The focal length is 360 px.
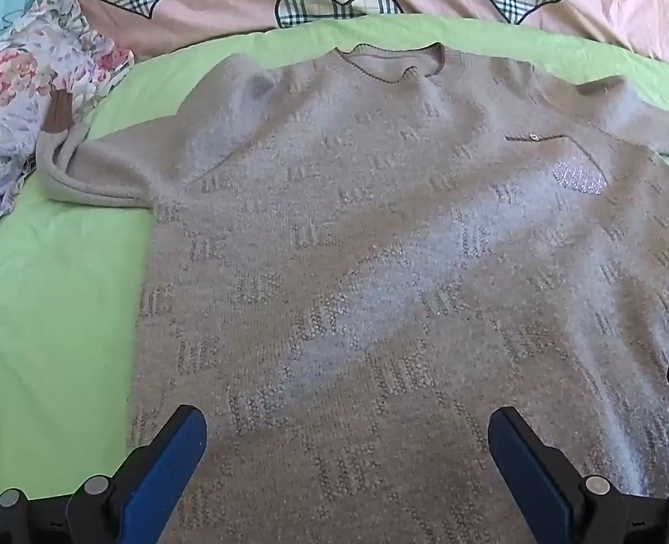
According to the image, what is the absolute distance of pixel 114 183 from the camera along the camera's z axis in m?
0.292

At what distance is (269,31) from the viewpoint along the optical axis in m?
0.493

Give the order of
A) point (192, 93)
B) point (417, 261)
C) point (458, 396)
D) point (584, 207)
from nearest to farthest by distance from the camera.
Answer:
point (458, 396) < point (417, 261) < point (584, 207) < point (192, 93)

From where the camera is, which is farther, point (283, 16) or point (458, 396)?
point (283, 16)

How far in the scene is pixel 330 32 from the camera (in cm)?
47.0

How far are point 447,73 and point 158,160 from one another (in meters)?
0.342

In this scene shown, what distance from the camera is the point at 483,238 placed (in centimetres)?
21.2

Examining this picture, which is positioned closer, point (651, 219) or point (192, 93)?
point (651, 219)

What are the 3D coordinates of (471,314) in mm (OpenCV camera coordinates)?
(73, 22, 180)

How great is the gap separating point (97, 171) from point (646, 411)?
1.593ft

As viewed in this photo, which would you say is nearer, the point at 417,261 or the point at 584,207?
the point at 417,261

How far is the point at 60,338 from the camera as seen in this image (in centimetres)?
20.8

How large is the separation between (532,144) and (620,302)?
183 millimetres

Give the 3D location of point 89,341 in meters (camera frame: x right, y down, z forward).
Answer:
(-0.170, 0.044, 0.204)

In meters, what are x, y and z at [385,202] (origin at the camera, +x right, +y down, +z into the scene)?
(0.035, -0.049, 0.245)

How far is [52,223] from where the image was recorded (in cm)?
28.7

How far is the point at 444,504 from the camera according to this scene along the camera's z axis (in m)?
0.118

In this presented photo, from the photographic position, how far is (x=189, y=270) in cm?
21.7

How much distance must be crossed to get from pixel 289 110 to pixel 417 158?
0.444 ft

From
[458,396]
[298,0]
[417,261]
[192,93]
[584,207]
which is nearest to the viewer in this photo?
[458,396]

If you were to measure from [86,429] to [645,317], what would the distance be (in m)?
0.360

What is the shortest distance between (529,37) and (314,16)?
1.210 ft

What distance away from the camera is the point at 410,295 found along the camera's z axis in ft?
0.616
